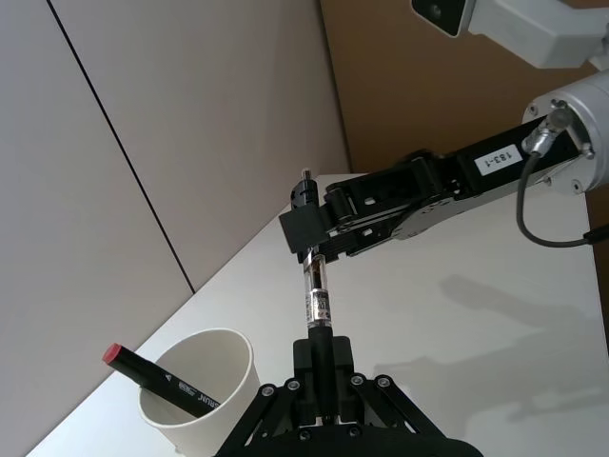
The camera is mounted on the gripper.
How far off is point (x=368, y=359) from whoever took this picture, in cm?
The camera is 40.0 cm from point (x=368, y=359).
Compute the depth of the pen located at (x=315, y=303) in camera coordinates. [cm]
The depth is 17.5 cm.
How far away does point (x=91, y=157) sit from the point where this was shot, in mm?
Depth: 443 mm.
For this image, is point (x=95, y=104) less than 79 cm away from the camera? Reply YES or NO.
YES
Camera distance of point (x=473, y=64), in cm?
I'd say 72.8 cm.
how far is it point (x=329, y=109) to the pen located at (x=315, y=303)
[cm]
81.2 cm or so.
